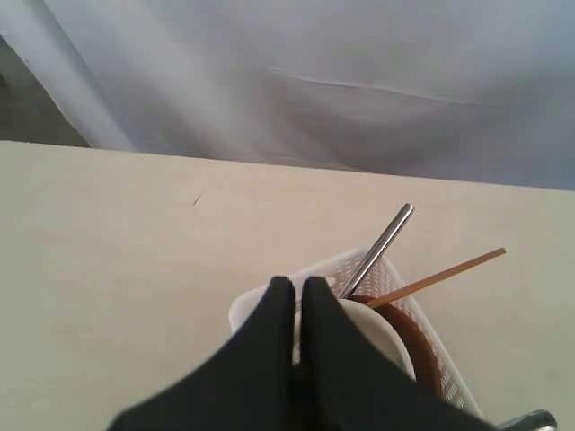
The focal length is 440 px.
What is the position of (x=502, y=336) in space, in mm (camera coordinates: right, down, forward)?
(203, 132, 422)

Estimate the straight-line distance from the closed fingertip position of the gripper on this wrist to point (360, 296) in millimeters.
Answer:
291

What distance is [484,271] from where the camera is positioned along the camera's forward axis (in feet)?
1.52

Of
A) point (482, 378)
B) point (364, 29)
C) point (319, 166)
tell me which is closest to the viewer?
point (482, 378)

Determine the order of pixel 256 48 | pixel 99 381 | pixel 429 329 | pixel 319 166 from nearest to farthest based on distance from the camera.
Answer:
pixel 429 329, pixel 99 381, pixel 256 48, pixel 319 166

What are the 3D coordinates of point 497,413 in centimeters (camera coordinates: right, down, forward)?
(18.1, 18.7, 38.5)

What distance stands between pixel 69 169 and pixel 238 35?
1.185 ft

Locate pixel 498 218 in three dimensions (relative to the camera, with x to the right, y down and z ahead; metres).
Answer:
(0.235, 0.025, 0.496)

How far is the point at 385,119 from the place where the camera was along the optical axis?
0.84 meters

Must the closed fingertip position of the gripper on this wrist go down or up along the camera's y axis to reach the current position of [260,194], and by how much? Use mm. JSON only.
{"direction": "up", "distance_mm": 37}

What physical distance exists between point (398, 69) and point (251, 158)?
1.386ft

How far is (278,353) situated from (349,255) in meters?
0.33

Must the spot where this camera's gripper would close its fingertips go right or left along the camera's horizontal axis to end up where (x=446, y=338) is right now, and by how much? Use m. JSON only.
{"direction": "right", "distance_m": 0.152}

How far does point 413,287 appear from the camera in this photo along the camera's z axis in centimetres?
38.0

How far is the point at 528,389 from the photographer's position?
0.39m

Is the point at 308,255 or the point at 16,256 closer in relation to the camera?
the point at 308,255

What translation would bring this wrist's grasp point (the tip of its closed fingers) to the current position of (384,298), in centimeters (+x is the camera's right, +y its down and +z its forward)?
(8.2, 5.3, 25.9)

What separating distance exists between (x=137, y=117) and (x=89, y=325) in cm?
63.1

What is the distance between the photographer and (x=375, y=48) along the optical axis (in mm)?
730

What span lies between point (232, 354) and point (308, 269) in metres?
0.33

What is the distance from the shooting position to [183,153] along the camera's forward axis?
3.632ft

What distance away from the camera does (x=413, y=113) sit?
810 mm

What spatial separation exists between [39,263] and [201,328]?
25.4 centimetres

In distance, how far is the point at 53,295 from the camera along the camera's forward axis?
1.789 feet

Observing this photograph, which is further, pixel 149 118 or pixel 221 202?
pixel 149 118

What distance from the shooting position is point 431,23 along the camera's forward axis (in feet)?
2.20
